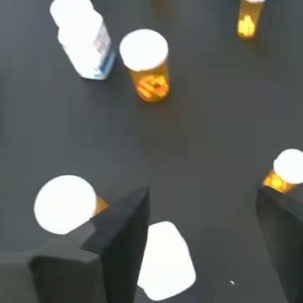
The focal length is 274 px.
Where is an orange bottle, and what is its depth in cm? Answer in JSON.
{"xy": [66, 202], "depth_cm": 20.9}
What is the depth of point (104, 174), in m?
0.288
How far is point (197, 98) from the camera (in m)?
0.319
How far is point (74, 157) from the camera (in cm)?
29.9
